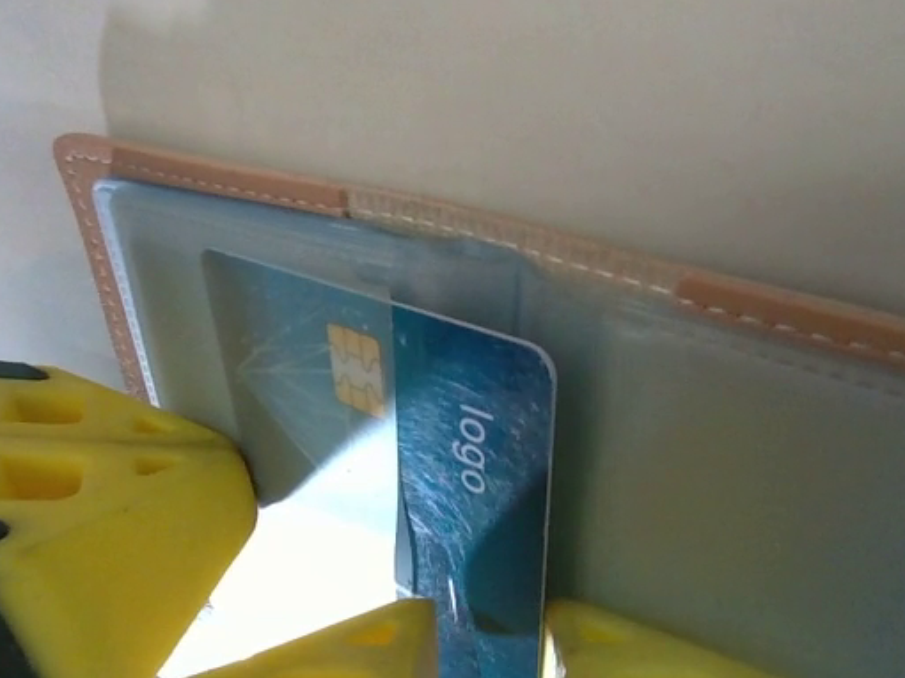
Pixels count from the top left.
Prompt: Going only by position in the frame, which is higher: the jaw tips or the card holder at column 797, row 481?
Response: The card holder at column 797, row 481.

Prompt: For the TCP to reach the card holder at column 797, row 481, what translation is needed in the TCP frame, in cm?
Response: Right by 3.1 cm; up by 3.2 cm; back by 1.1 cm.

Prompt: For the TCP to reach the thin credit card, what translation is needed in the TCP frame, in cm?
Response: Left by 2.0 cm; up by 3.4 cm; forward by 1.1 cm.

